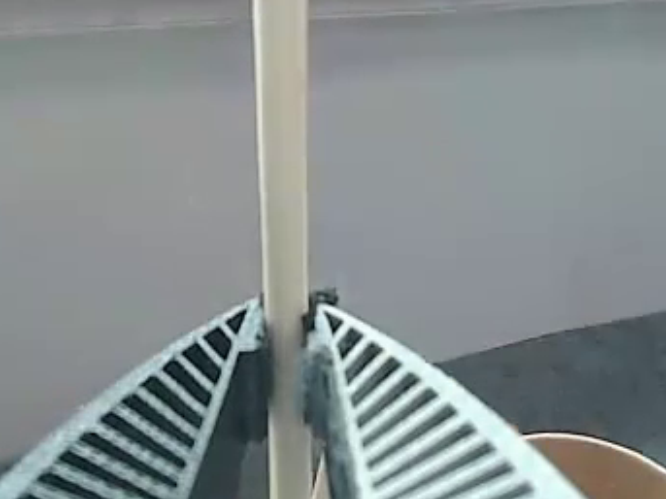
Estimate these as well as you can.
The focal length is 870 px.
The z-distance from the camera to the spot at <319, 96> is 16.9 inches.
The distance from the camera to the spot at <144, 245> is 17.2 inches.
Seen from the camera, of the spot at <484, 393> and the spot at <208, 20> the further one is the spot at <484, 393>.
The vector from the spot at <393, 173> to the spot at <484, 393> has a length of 6.6 inches.
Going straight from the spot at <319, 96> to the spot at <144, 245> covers 4.5 inches.
